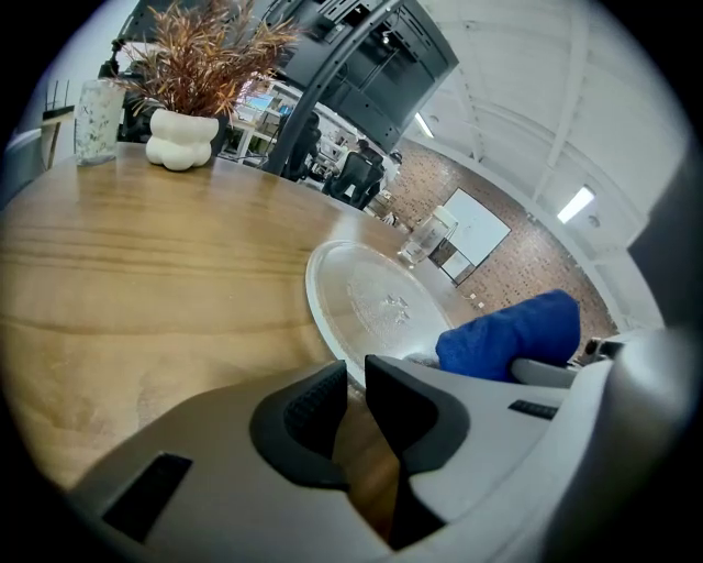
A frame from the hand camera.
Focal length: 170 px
In this image, the depth of the plate near (x=374, y=298) is roughly 19.7 centimetres.
From the camera's viewpoint, the closer of pixel (x=487, y=279) and pixel (x=244, y=318) is pixel (x=244, y=318).
Checking pixel (x=458, y=206) against pixel (x=236, y=166), the one with less depth is pixel (x=236, y=166).
Between pixel (x=309, y=331) and pixel (x=397, y=319), the one more in the foreground is pixel (x=309, y=331).
The estimated depth of pixel (x=493, y=274) from the camera is 283.1 centimetres.
A straight line from pixel (x=309, y=331) to the plate near (x=374, y=298) would be 9.7 centimetres long.
